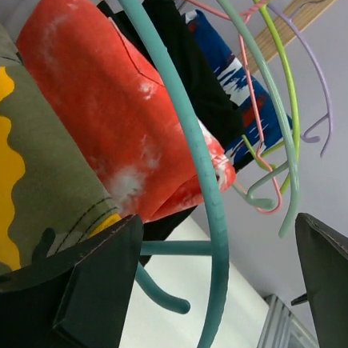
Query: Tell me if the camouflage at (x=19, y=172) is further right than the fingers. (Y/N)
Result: N
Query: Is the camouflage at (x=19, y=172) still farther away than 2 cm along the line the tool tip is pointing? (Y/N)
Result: Y
